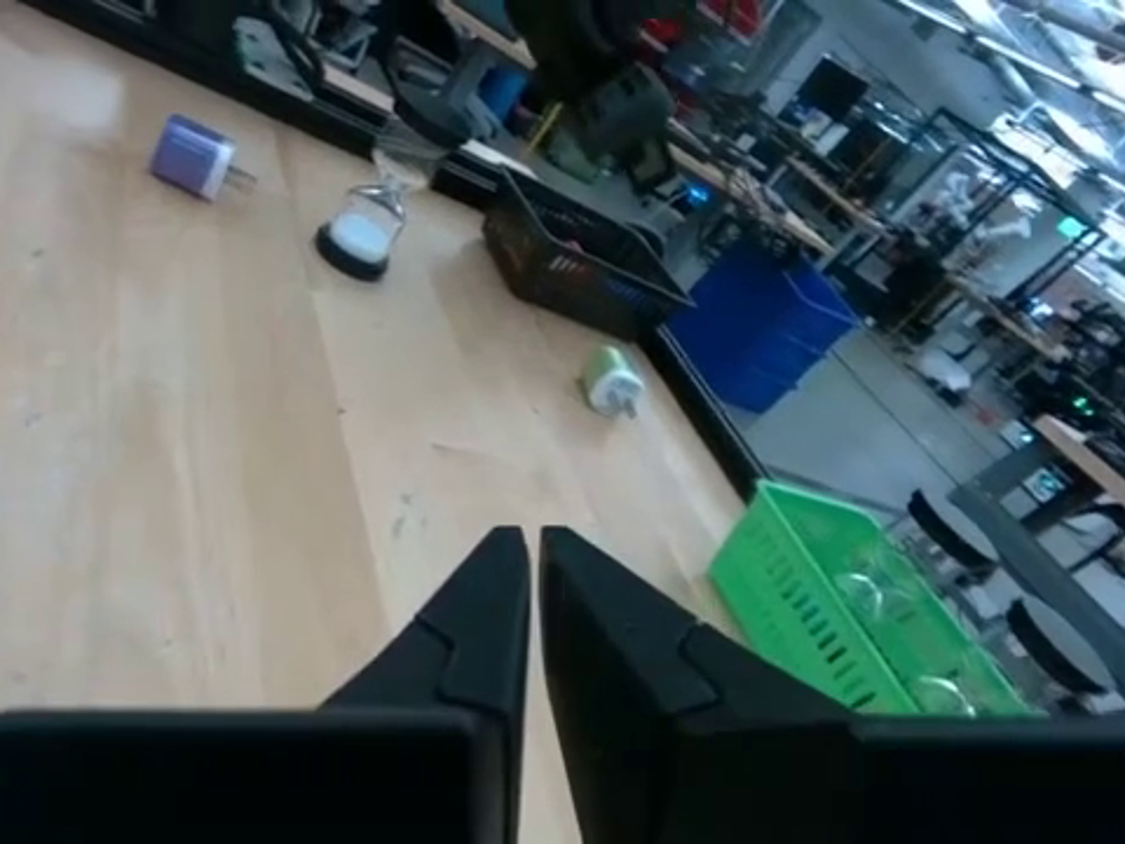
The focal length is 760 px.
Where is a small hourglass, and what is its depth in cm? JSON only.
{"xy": [430, 127], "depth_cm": 38.9}
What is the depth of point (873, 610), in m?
0.390
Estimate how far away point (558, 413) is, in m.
0.448
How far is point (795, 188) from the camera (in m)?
4.691
